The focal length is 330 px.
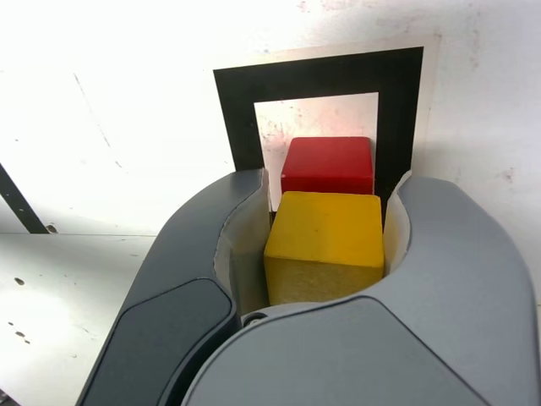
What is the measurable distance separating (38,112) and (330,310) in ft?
0.711

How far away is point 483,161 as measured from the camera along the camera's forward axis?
16.7 cm

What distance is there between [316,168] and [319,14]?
66 mm

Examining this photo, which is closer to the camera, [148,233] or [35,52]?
[35,52]

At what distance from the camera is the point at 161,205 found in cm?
22.4

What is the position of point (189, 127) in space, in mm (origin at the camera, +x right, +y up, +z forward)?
(-44, 43, 186)

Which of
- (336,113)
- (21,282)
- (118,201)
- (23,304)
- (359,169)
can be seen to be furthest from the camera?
(23,304)

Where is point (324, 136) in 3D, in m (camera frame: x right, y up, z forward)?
(0.030, 0.035, 0.175)

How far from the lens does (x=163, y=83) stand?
0.568ft

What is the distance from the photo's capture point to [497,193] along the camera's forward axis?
0.579 ft

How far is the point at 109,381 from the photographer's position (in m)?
0.059

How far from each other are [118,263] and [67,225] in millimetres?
49

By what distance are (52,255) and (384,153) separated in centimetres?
27.7

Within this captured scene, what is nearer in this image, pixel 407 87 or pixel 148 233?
pixel 407 87

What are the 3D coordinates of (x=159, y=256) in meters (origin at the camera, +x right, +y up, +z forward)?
(-0.028, -0.014, 0.084)

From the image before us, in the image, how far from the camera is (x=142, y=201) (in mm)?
226

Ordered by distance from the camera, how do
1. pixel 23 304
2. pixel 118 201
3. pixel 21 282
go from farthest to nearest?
pixel 23 304 → pixel 21 282 → pixel 118 201

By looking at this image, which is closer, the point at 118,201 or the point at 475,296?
the point at 475,296

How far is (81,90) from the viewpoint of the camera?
0.184m

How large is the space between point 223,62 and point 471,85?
0.116 metres

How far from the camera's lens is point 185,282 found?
76mm

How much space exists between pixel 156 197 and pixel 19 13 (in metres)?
0.119

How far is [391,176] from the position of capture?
182 mm
